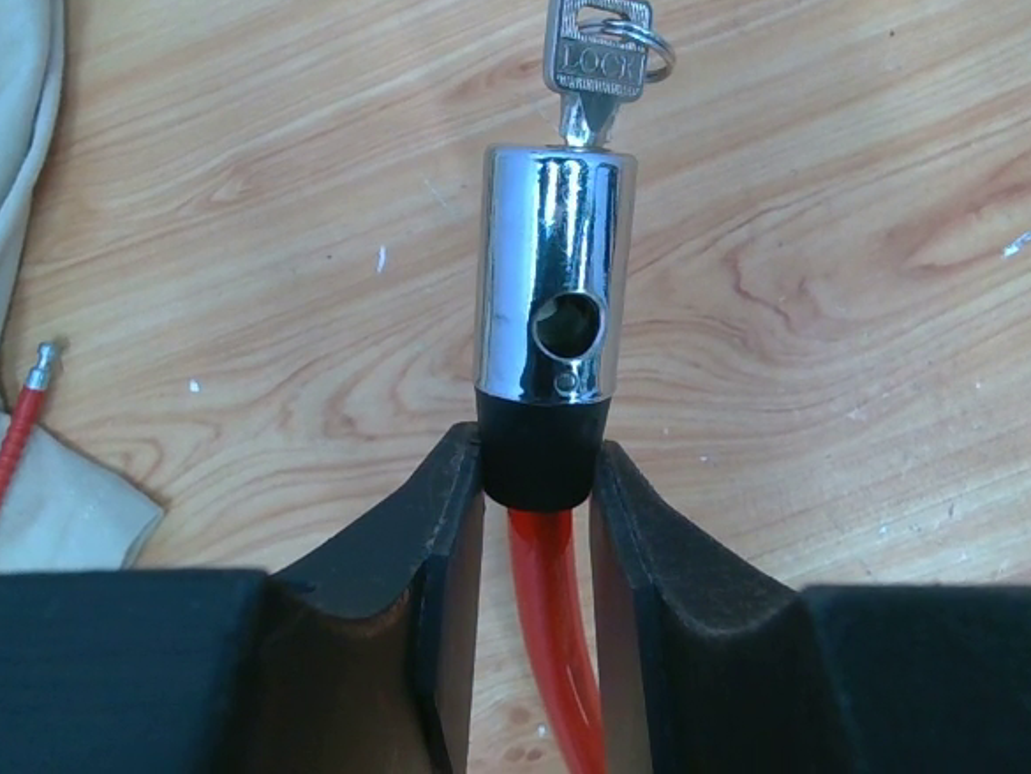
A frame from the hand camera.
Estimate how far from the lens the silver key is. Tell me briefly.
=> It's 4.7 inches away.
Estimate how far from the lens the cylinder is. Tell me briefly.
=> It's 4.7 inches away.
How long is the cylinder, measured along its longest visible side? Tell me briefly.
=> Probably 2.3 inches.
Can you estimate how wide the cylinder actually is? Tell me briefly.
=> About 0.9 inches.
